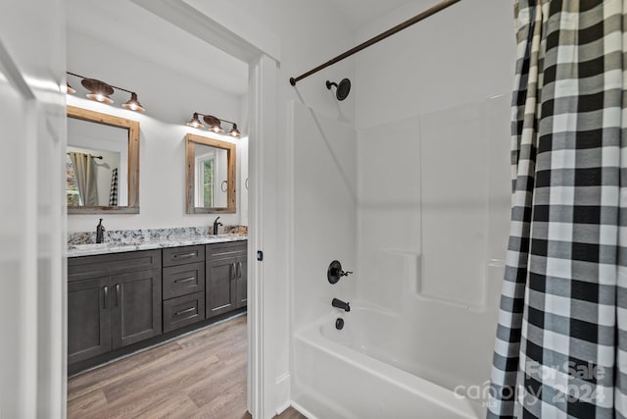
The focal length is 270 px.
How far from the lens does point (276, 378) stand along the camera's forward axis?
152 cm

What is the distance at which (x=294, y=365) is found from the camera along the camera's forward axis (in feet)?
5.14

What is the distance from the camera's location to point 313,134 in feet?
5.62

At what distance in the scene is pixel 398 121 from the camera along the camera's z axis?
1905mm

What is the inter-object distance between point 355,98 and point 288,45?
2.46 feet

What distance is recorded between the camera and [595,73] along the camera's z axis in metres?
0.68

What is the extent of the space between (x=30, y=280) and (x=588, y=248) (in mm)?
1047

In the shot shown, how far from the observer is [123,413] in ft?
5.06

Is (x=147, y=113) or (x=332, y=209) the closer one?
(x=332, y=209)

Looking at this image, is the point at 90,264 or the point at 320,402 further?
the point at 90,264

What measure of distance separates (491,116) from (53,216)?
1931 mm

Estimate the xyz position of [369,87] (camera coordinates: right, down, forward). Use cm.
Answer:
(44, -95, 210)

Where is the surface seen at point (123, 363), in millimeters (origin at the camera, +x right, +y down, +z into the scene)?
(-1440, 1169, 2035)

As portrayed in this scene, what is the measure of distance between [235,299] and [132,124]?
2.01m

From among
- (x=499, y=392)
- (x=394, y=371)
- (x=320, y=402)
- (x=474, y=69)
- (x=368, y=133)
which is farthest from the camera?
(x=368, y=133)

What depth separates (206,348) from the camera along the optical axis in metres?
2.26

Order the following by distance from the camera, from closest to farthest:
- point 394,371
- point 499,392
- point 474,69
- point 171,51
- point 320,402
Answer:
point 499,392, point 394,371, point 320,402, point 474,69, point 171,51

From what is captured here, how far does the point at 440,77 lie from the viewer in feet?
5.87

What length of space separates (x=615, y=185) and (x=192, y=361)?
250 centimetres

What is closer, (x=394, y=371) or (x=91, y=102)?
(x=394, y=371)

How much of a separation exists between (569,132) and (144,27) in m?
2.84

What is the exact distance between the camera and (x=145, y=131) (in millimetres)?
2678

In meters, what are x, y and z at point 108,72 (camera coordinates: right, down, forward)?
(-1.86, -1.24, 2.43)
